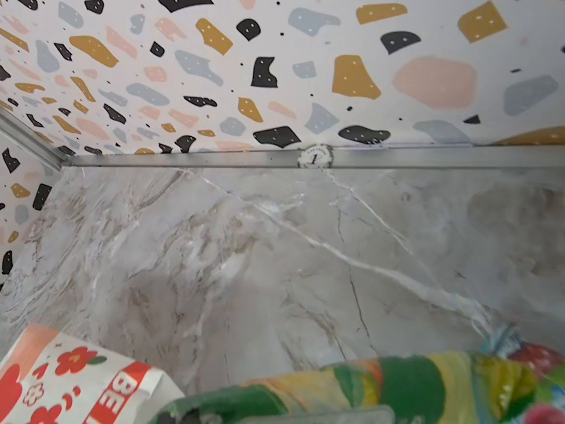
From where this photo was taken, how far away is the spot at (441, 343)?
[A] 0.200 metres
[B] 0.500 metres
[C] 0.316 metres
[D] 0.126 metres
C
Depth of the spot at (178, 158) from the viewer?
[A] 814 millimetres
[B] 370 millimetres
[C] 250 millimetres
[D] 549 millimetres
D
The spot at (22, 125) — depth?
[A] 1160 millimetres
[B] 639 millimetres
B
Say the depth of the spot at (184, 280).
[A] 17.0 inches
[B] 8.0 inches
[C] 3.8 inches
A
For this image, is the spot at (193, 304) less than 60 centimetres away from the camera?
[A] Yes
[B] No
A
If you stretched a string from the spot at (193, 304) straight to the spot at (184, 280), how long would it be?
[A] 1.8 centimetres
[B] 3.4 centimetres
B
